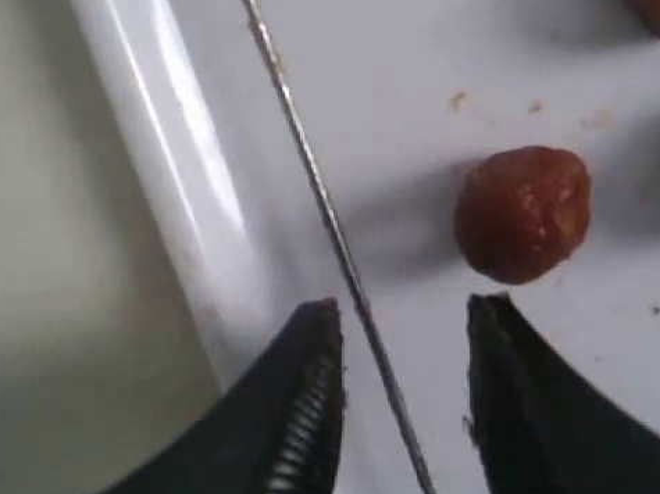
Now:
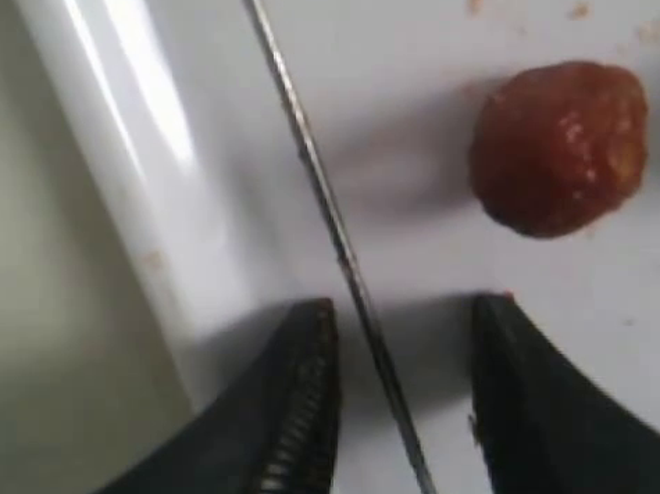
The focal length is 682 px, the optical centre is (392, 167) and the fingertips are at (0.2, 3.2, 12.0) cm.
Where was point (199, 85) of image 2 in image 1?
[247, 171]
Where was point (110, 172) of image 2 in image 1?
[177, 239]
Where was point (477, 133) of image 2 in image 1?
[460, 203]
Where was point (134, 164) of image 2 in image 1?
[196, 233]
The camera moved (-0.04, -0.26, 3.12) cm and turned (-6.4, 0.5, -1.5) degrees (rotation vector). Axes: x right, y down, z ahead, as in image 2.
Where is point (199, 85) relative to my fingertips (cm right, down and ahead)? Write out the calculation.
In image 1: (247, 171)
Lens distortion: small
Corrected for the turn = (247, 171) rotated by (6.4, -0.5, 1.5) degrees = (241, 91)
Shift in x = 241 - 199 = 42 px
Pixels from centre = 241 - 392 = -151 px
Depth = (focal length * move right - pixels from centre * move ahead) / shift = (682 * (-0.04) - (-151) * 3.12) / 42 = (-27.28 - (-471.12)) / 42 = 443.84 / 42 = 10.6 cm
Right of the camera = (x - centre x) * depth / focal length = (199 - 392) * 10.6 / 682 = -3.0 cm
Down from the camera = (y - centre y) * depth / focal length = (85 - 167) * 10.6 / 682 = -1.3 cm
From the fingertips = (right, down, depth) - fingertips = (-3.0, -1.3, 10.6) - (0.2, 3.2, 12.0) = (-3.2, -4.5, -1.4) cm
Would closing now pinch that exact spot? no
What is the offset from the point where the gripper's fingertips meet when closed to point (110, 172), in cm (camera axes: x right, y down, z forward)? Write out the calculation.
In image 1: (177, 239)
Lens distortion: small
Corrected for the turn = (177, 239) rotated by (6.4, -0.5, 1.5) degrees = (171, 157)
Shift in x = 171 - 110 = 61 px
Pixels from centre = 171 - 392 = -221 px
Depth = (focal length * move right - pixels from centre * move ahead) / shift = (682 * (-0.04) - (-221) * 3.12) / 61 = (-27.28 - (-689.52)) / 61 = 662.24 / 61 = 10.9 cm
Right of the camera = (x - centre x) * depth / focal length = (110 - 392) * 10.9 / 682 = -4.5 cm
Down from the camera = (y - centre y) * depth / focal length = (172 - 167) * 10.9 / 682 = 0.1 cm
From the fingertips = (right, down, depth) - fingertips = (-4.5, 0.1, 10.9) - (0.2, 3.2, 12.0) = (-4.7, -3.1, -1.1) cm
Would closing now pinch that exact spot? no
